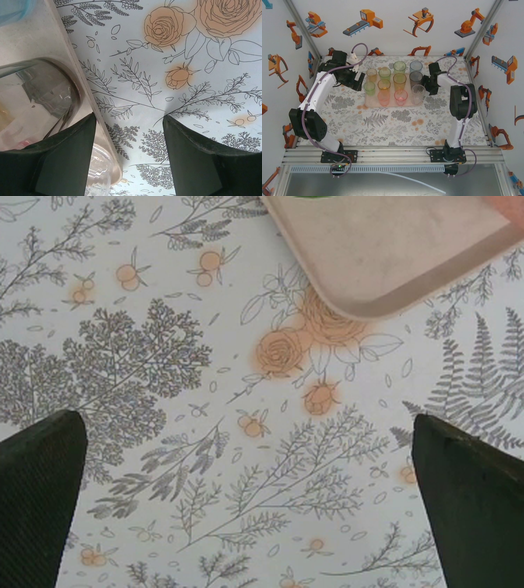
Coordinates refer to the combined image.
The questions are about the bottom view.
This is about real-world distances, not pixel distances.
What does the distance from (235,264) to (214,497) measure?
153 mm

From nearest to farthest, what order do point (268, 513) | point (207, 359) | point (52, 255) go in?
point (52, 255)
point (207, 359)
point (268, 513)

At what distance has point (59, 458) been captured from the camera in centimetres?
12.8

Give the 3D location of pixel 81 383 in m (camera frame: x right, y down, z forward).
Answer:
(-0.109, -0.005, 0.326)

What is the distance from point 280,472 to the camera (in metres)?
0.357

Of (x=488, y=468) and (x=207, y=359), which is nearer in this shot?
(x=488, y=468)

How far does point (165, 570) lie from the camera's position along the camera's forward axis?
1.255 ft

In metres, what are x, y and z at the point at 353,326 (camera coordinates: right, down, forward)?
(0.053, -0.039, 0.322)

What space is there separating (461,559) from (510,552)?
0.074ft

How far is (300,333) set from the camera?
1.054 feet

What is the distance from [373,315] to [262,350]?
68mm

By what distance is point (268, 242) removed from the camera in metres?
0.299

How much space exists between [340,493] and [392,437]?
5.1 centimetres

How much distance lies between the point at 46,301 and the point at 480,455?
26.5cm

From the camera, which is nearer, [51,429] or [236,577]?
[51,429]

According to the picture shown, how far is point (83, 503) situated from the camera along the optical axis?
359 mm

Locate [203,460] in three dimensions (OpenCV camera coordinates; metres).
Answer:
(-0.038, 0.043, 0.351)

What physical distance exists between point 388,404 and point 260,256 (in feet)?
0.398

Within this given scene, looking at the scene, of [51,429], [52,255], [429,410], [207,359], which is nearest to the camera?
[51,429]

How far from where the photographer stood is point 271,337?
0.321 m

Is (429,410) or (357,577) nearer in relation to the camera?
(429,410)

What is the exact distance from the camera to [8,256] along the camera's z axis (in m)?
0.295

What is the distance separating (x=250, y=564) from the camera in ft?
1.261
